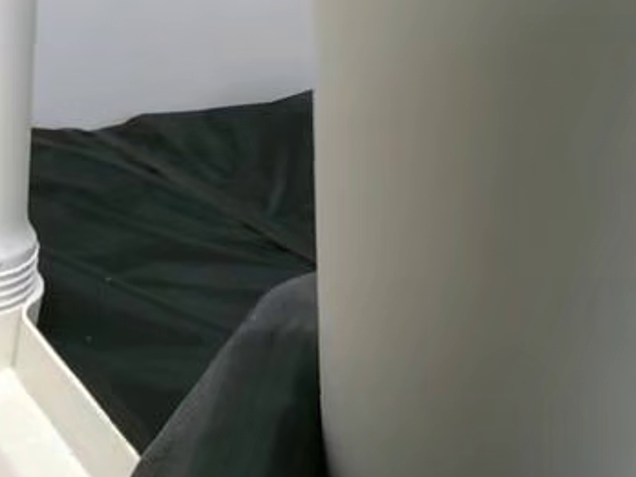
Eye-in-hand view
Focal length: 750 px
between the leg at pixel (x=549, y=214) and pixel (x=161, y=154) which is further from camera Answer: Pixel (x=161, y=154) is deeper.
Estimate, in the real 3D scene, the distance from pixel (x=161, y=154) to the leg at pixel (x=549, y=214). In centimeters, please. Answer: approx 57.4 cm
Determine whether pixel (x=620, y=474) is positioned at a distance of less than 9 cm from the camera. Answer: Yes.
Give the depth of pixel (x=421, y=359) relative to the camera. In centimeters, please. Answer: About 5.3 cm from the camera.
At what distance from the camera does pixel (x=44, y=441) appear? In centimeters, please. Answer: 32.7 cm or so.
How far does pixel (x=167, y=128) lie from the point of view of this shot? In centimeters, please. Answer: Roughly 61.3 cm from the viewpoint.
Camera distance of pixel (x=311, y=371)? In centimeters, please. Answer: The depth is 6.8 cm.
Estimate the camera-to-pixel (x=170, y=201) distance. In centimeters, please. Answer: 56.5 cm, roughly.
